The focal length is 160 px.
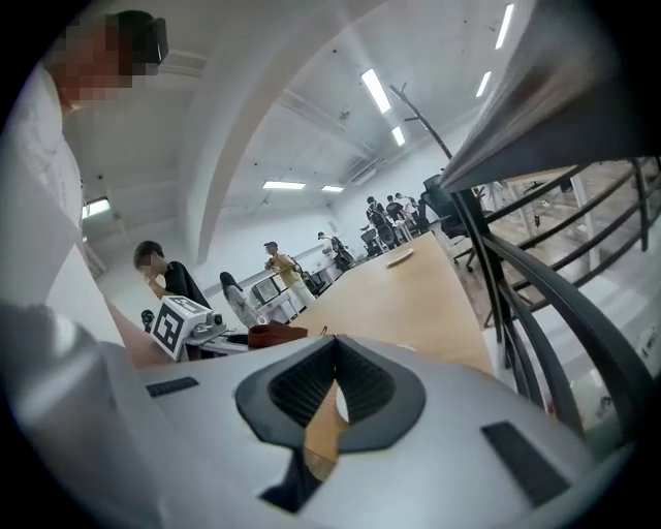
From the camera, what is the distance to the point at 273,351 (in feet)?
0.260

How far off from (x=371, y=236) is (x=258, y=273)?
3.036m

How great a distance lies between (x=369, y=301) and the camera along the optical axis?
1.774 feet

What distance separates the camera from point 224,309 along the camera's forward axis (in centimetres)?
236.9

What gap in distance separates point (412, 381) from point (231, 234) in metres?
3.727

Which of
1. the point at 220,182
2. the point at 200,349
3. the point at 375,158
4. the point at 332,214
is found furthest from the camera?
the point at 332,214

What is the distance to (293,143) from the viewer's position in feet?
8.702

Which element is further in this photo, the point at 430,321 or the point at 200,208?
the point at 200,208

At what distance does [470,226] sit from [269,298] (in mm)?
3238

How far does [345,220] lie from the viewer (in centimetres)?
553.9

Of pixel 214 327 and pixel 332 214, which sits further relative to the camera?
pixel 332 214

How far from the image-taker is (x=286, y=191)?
3.945m

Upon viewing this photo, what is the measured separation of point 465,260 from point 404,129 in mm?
4286

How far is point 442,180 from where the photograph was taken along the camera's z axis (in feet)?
1.432

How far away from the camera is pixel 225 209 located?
292.6 cm

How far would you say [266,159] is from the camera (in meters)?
2.678

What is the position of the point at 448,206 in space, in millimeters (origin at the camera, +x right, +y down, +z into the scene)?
(1418, -656, 1624)

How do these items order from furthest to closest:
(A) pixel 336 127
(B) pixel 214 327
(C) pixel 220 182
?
(A) pixel 336 127
(C) pixel 220 182
(B) pixel 214 327

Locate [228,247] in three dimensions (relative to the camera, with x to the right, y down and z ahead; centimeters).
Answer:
(-217.4, -23.5, 283.2)

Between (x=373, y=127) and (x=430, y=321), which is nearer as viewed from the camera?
(x=430, y=321)

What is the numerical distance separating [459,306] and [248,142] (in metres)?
1.518

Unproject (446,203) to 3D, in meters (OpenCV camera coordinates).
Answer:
(1.396, -0.696, 1.632)

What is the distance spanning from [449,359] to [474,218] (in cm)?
42.2
